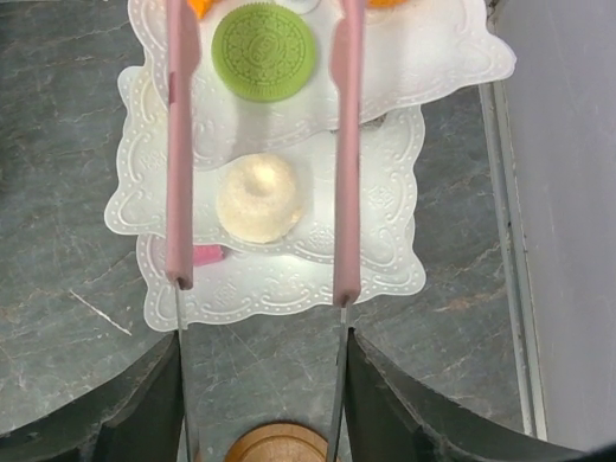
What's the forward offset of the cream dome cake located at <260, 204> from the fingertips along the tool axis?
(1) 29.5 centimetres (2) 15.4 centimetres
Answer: 2
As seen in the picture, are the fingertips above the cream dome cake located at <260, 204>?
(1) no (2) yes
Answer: 1
